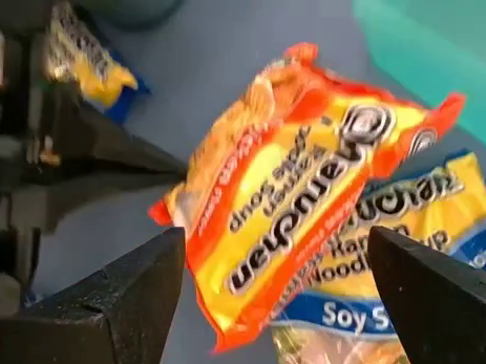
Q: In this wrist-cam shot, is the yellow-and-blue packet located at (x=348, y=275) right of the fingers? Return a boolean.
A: true
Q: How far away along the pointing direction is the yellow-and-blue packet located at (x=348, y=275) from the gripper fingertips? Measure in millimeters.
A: 39
